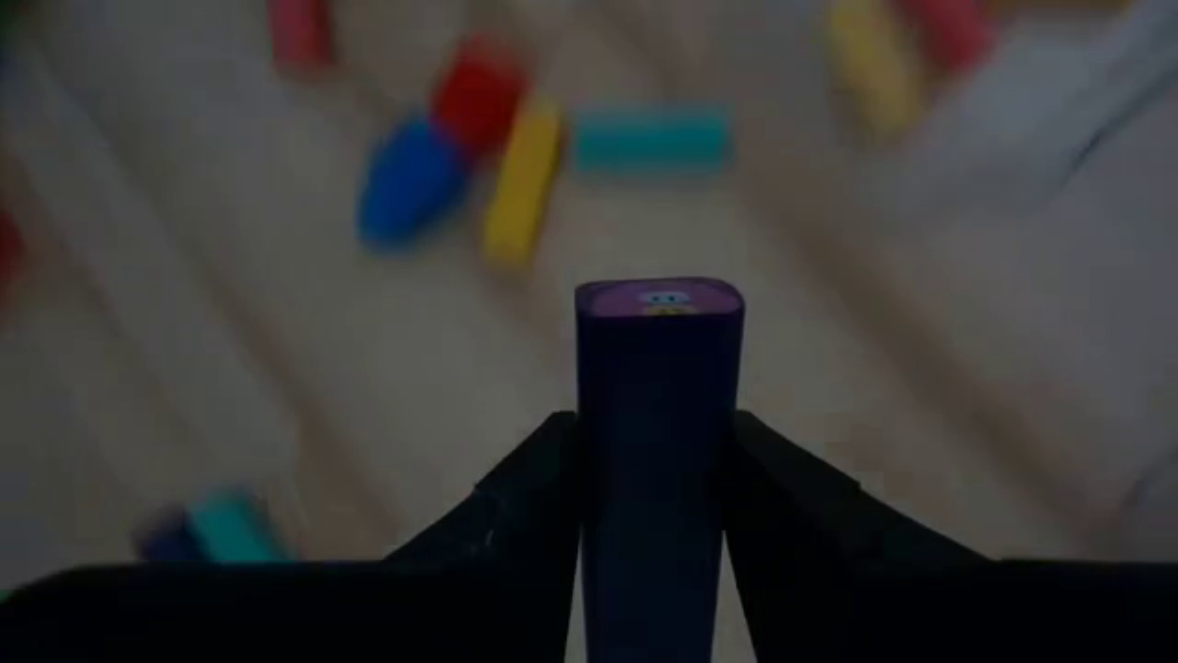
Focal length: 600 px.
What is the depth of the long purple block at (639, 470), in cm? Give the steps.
Actual span: about 2.1 cm
Edges: (588, 470), (722, 470)
Apparent span = 722 - 588 = 134 px
Depth = focal length * actual span / apparent span = 600 * 2.1 / 134 = 9.4 cm
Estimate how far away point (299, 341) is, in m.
0.311
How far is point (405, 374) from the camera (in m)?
0.305
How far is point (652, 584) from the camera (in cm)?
10.1
